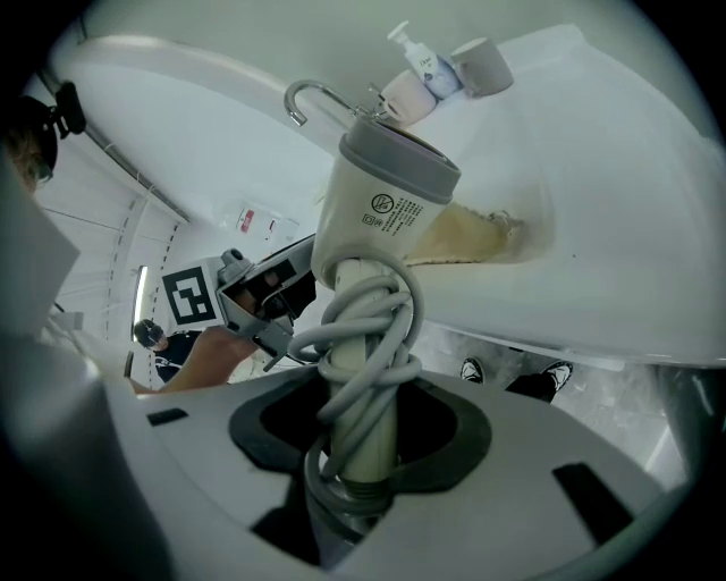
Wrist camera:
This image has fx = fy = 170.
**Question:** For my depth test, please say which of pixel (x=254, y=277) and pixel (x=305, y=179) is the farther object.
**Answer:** pixel (x=305, y=179)

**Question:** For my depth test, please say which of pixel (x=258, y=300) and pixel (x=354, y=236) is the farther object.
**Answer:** pixel (x=258, y=300)

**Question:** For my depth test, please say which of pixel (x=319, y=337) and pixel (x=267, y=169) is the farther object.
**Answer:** pixel (x=267, y=169)

